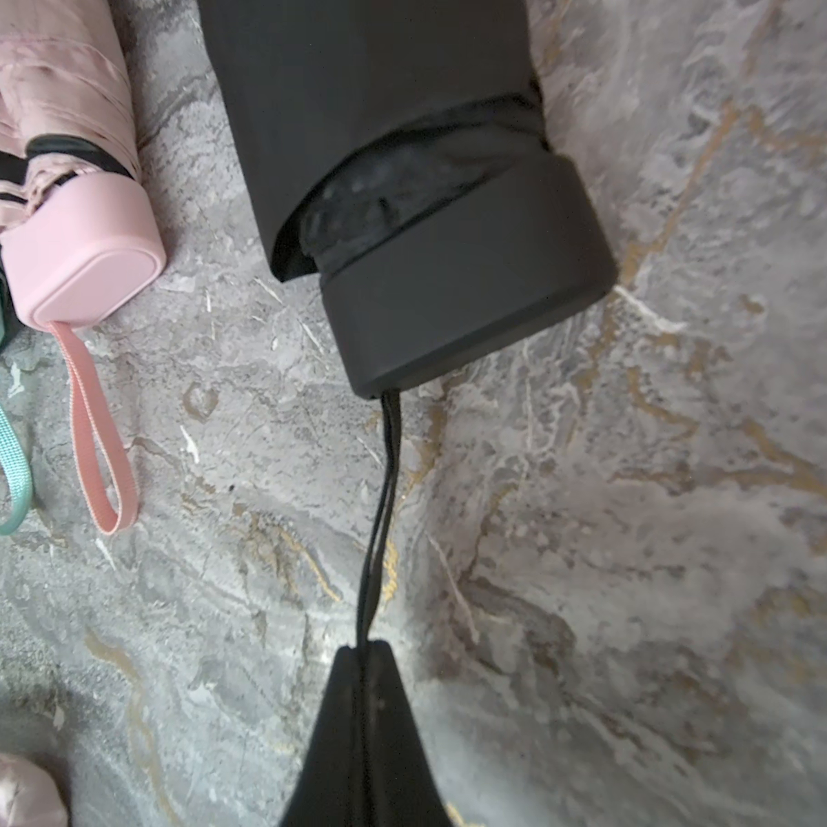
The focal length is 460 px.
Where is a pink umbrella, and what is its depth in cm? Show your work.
Position in the image: (27, 58)
Opposite edges: (5, 269), (157, 228)
Size in pixels = √((157 - 5)² + (269 - 228)²) = 157 px
Actual size ≈ 5.1 cm
Depth = focal length × actual size / size in pixels = 460 × 5.1 / 157 = 14.9 cm
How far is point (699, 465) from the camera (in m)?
0.089
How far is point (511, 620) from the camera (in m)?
0.103
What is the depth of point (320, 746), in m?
0.070
